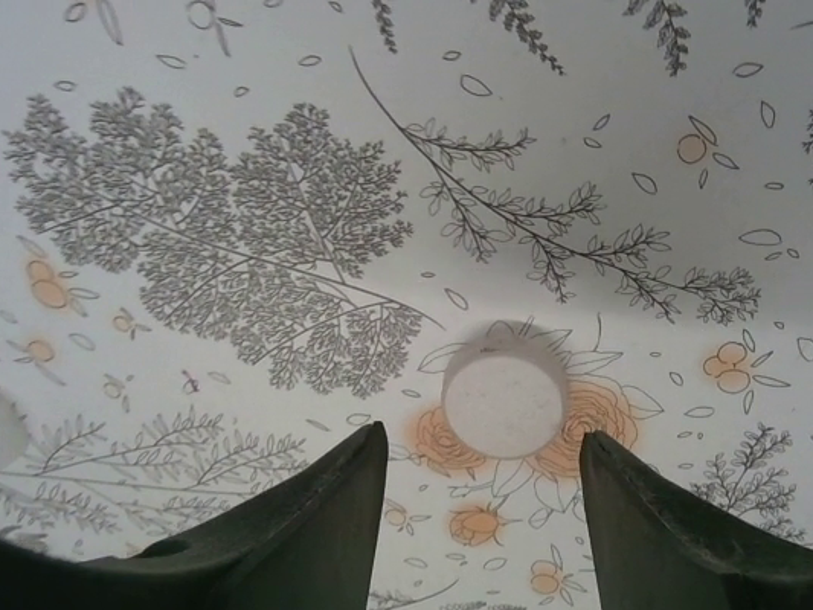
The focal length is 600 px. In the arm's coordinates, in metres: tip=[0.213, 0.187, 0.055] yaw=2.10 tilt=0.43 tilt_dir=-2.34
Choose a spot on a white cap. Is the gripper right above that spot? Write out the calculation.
White cap: at (502, 400)
Spot straight below the gripper: (498, 376)
Gap right in the image ≈ 0.001 m
Gap up in the image ≈ -0.008 m
Image right, in the arm's axes = (cos(yaw), sin(yaw)) = (cos(2.10), sin(2.10)) = (-0.505, 0.863)
Image up, in the arm's axes = (-sin(yaw), cos(yaw)) = (-0.863, -0.505)
Move = gap right · image right + gap up · image up = 0.001 · (-0.505, 0.863) + (-0.008) · (-0.863, -0.505) = (0.006, 0.005) m
New position = tip + move = (0.213, 0.187) + (0.006, 0.005) = (0.219, 0.192) m
Distance to move = √(0.006² + 0.005²) = 0.008 m
Lined up (within 0.02 m)? 0.008 < 0.02, so yes
